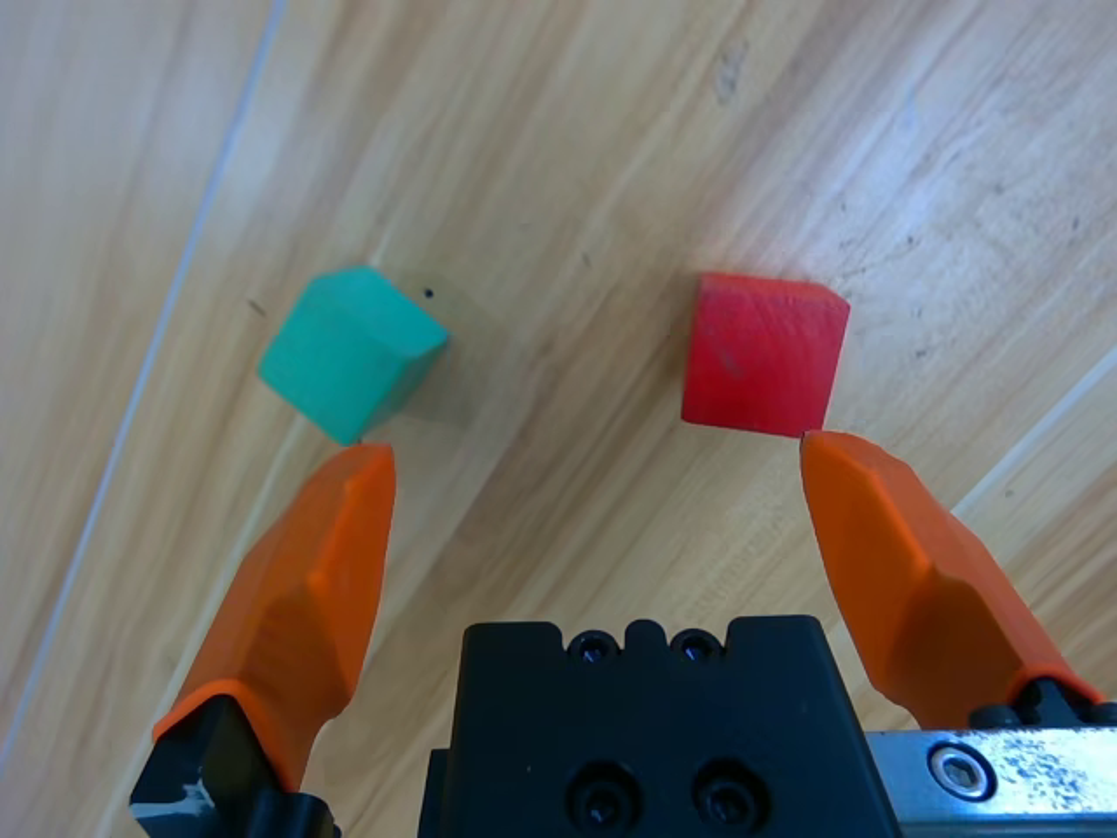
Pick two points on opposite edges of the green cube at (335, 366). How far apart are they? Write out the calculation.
True size ≈ 5.5 cm
Edge pixels: (299, 411), (399, 290)
Size in the image = √((399 - 299)² + (411 - 290)²) = 157 px
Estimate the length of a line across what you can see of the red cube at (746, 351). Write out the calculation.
True size ≈ 4.0 cm
Edge pixels: (690, 344), (837, 364)
Size in the image = √((837 - 690)² + (364 - 344)²) = 148 px
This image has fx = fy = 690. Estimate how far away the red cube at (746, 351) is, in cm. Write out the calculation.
Distance from the camera = focal length · true size / size in the image = 690 · 4.0 / 148 = 18.6 cm
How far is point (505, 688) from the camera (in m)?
0.075
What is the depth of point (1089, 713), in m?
0.081
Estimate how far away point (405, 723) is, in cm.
31.4
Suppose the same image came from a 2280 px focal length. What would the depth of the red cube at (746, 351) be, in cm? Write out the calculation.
Distance from the camera = focal length · true size / size in the image = 2280 · 4.0 / 148 = 61.6 cm
